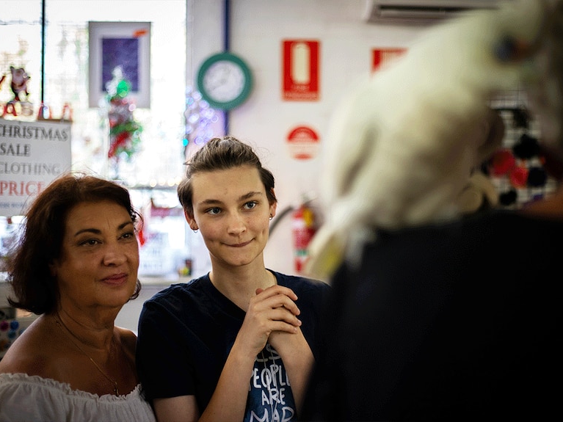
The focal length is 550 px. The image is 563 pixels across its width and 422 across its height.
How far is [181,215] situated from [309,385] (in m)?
3.87

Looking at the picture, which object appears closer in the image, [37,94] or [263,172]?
[263,172]

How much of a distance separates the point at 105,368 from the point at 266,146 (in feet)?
10.3

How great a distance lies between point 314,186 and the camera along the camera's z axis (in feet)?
15.5

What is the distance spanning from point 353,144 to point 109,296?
1.26 metres

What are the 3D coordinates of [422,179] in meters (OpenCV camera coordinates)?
(0.16, -0.04, 0.62)

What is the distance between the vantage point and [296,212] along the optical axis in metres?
4.50

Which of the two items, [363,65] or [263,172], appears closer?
[263,172]

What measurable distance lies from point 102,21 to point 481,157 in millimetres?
4491

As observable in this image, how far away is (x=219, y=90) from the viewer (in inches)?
178

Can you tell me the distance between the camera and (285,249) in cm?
456

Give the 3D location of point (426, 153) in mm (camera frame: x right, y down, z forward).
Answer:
(160, -63, 605)

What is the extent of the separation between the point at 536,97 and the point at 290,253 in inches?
157

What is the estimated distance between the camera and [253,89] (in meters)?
4.60

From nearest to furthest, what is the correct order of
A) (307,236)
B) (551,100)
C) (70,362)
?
(551,100) < (70,362) < (307,236)

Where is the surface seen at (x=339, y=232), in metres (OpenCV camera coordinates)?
(0.07, 0.03, 0.66)

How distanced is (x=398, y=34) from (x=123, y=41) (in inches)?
91.2

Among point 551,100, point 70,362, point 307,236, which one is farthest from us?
point 307,236

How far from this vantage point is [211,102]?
4488 mm

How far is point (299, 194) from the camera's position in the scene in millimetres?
4616

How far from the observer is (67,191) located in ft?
5.74

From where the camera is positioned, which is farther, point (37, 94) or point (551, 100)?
point (37, 94)

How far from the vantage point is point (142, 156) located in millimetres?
4570
